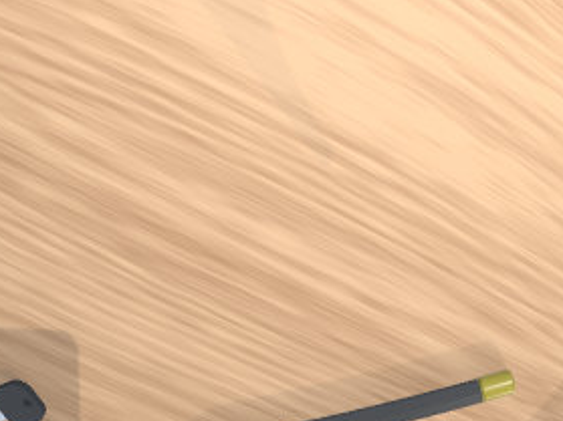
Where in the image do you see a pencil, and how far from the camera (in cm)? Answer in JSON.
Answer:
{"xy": [364, 417], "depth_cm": 18.7}

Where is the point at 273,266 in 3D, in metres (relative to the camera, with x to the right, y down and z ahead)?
(-0.003, 0.018, 0.174)

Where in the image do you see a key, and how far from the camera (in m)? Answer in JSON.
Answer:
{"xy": [11, 407], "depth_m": 0.195}

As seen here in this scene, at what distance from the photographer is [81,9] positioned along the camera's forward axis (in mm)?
147

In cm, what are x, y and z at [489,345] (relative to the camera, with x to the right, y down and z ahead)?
(7.4, 4.7, 18.3)

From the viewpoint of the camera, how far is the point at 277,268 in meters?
0.174

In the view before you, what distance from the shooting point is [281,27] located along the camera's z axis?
14.8 cm

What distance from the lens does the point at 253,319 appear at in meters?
0.181

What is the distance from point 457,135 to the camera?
158 millimetres

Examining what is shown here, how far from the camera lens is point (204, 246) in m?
0.172

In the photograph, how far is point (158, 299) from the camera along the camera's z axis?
0.179 meters

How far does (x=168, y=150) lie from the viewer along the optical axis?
0.530 feet
